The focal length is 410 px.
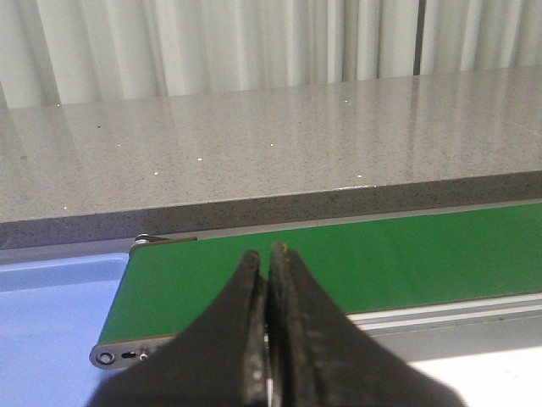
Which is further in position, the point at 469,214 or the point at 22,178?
the point at 22,178

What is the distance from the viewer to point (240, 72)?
1111 millimetres

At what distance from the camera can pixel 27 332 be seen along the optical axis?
47.6 centimetres

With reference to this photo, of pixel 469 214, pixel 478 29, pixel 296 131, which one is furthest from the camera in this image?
pixel 478 29

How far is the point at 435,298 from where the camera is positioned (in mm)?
384

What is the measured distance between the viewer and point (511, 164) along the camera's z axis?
574 millimetres

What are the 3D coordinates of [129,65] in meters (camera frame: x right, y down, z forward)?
(-0.368, -0.307, 1.079)

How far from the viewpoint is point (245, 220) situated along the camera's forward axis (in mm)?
550

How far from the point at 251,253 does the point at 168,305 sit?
12.35 inches

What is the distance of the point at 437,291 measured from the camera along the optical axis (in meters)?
0.39

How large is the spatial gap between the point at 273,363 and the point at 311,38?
110.4 cm

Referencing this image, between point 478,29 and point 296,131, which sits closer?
point 296,131

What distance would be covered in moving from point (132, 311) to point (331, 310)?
359 mm

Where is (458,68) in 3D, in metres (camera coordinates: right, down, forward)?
(0.523, -0.325, 1.171)

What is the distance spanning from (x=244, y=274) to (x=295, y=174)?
0.49 m

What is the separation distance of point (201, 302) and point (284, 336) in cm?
33.2

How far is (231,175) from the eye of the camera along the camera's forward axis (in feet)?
1.99

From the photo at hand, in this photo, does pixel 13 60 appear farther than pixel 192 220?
Yes

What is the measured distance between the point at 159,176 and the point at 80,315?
217 mm

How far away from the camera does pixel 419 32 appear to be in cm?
112.9

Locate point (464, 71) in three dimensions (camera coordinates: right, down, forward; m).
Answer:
(0.536, -0.314, 1.163)

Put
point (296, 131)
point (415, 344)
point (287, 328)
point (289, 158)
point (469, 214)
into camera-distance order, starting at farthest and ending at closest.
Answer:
point (296, 131), point (289, 158), point (469, 214), point (415, 344), point (287, 328)

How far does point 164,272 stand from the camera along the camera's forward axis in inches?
17.67
